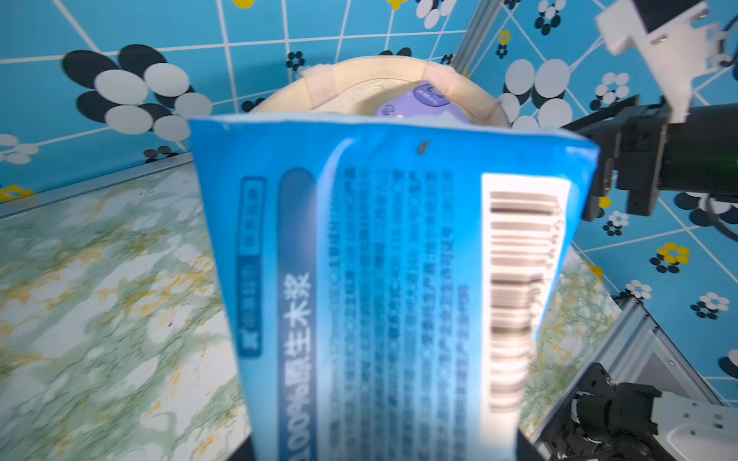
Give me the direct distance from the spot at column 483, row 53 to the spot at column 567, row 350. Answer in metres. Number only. 0.713
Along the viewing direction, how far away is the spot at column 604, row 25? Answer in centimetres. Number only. 18.3
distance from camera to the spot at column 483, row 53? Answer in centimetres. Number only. 71.6
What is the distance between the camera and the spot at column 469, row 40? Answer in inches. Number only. 28.2
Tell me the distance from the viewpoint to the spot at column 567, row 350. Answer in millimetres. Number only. 531
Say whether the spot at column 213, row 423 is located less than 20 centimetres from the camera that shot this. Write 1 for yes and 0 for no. 0
